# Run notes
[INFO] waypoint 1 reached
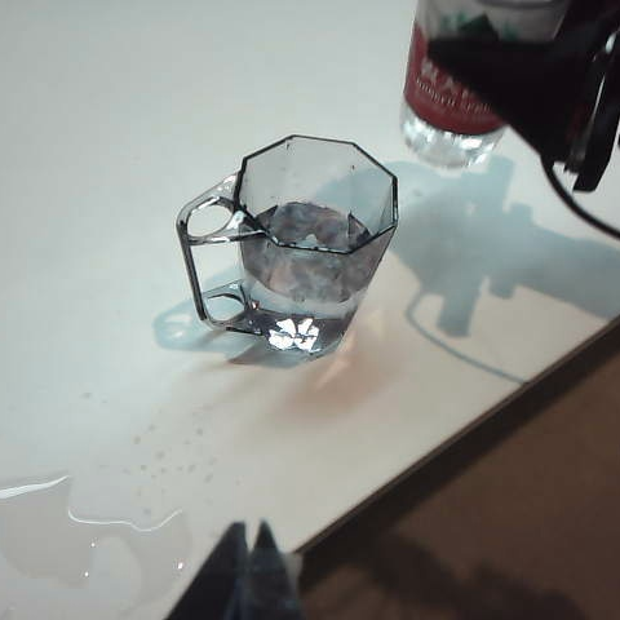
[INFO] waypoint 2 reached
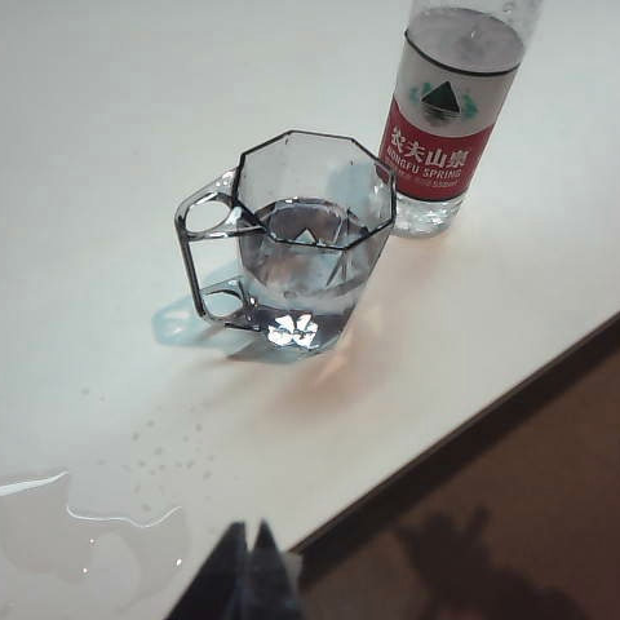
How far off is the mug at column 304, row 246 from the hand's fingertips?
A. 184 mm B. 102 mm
A. 184 mm
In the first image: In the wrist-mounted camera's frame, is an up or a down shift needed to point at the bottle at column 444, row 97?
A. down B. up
B. up
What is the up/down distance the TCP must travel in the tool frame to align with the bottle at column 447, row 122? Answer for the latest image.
11 mm up
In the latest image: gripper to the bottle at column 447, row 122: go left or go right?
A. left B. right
B. right
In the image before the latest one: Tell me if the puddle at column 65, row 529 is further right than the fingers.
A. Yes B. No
B. No
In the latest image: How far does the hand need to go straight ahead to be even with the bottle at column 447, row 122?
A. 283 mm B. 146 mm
A. 283 mm
